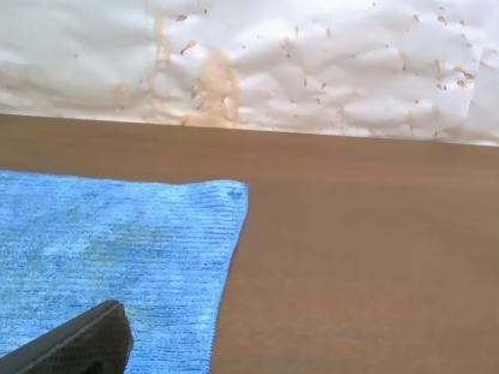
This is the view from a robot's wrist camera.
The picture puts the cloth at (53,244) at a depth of 35.4 cm.
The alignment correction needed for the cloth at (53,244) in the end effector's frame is 24.7 cm to the left and 13.6 cm down.
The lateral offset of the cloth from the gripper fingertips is 24.7 cm to the left.
